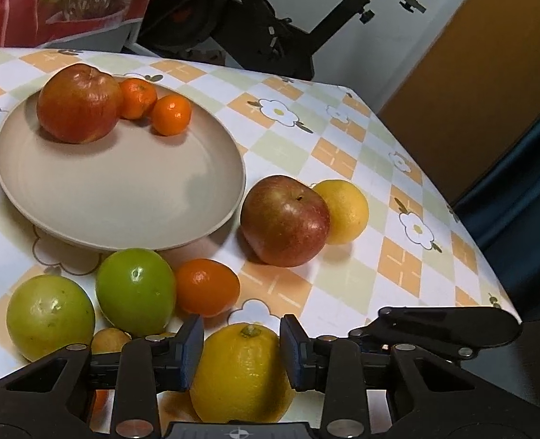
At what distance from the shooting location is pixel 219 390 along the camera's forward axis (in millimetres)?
136

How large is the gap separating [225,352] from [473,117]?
88.7cm

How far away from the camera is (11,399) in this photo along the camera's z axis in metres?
0.055

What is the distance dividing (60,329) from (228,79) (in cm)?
39.0

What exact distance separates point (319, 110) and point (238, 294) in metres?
0.360

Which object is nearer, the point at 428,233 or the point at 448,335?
the point at 448,335

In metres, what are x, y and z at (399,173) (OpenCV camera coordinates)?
(0.188, -0.067, 0.493)

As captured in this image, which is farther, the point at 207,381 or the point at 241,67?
the point at 241,67

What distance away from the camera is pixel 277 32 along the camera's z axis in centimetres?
99.2

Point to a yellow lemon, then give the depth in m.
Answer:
[241,375], 0.138 m

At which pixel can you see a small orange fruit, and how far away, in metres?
[110,341], 0.161 metres

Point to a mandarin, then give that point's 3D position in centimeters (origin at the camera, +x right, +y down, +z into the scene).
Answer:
[206, 286], at (-3.7, 3.9, 20.5)

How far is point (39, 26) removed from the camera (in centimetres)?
72.3

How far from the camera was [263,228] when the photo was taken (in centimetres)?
24.8

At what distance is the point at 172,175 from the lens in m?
0.286

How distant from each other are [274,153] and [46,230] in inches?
9.87

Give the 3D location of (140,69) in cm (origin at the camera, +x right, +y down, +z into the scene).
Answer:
(-14.9, -18.1, 37.9)

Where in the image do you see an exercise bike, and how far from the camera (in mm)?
[271, 10], 1001 mm

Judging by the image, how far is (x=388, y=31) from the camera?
123.2 cm

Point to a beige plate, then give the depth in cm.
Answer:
(112, 203), 24.0 cm

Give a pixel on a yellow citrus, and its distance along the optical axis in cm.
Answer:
[345,212], 28.6 cm

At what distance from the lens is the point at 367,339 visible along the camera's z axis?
189 mm

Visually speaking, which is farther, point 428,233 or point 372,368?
point 428,233
